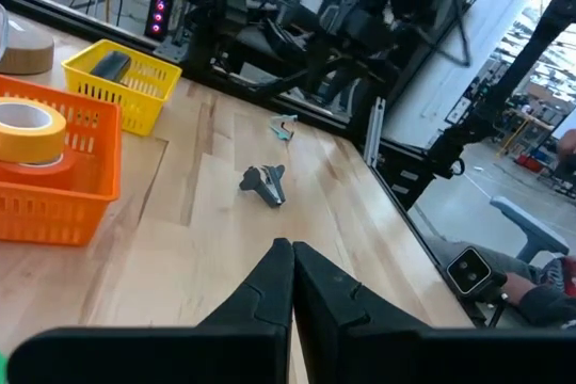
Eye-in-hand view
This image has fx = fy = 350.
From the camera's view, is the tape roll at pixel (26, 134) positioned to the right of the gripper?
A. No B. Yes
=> A. No
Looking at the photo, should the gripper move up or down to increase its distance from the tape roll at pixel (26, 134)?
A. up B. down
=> B. down
